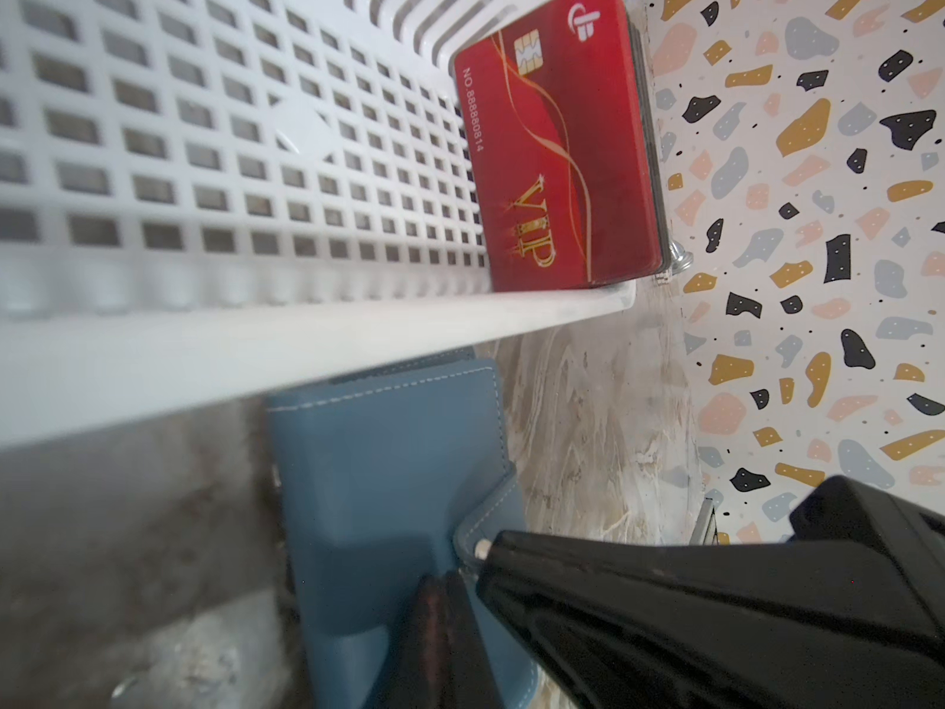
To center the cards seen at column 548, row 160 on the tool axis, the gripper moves 4 centimetres to the right and 9 centimetres up.
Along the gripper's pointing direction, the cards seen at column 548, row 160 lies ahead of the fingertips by 9 centimetres.
